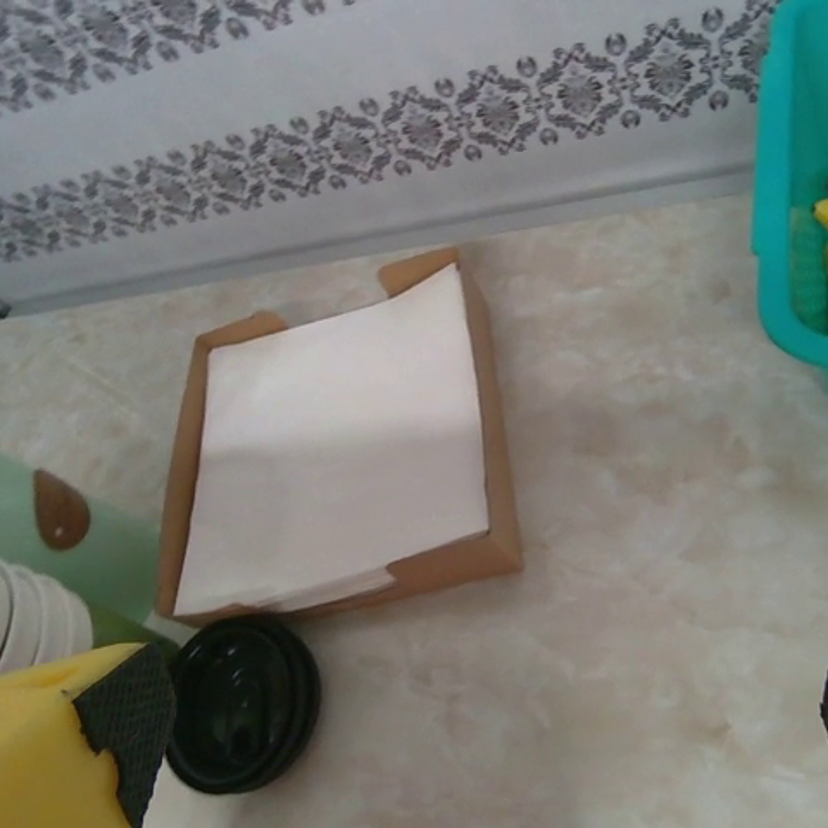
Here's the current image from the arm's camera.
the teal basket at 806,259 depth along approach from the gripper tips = 11 inches
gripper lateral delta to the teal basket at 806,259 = right: 6 inches
